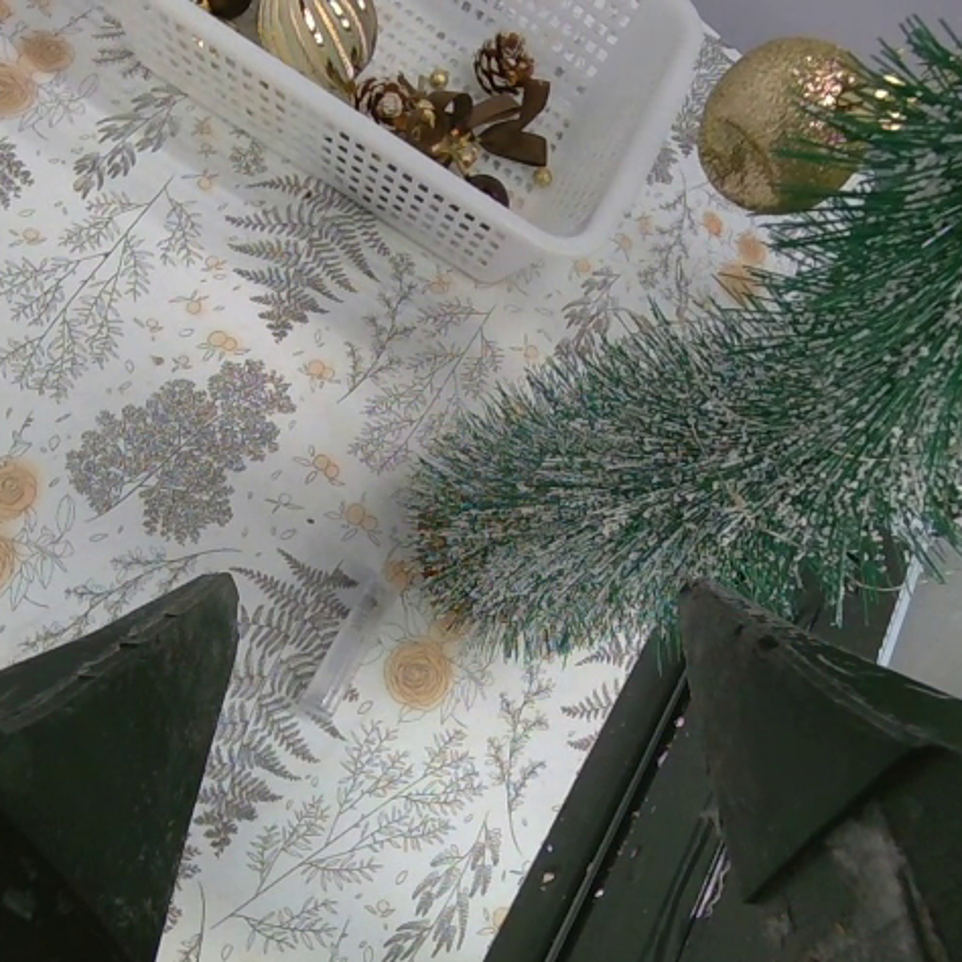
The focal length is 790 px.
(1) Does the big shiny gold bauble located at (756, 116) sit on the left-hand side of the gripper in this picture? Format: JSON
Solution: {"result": false}
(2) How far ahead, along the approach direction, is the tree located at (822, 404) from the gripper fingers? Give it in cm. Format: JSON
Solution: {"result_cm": 5.7}
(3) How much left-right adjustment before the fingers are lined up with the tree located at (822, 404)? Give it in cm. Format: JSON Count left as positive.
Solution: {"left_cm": -8.8}
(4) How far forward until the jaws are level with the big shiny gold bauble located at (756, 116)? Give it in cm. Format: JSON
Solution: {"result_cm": 9.2}
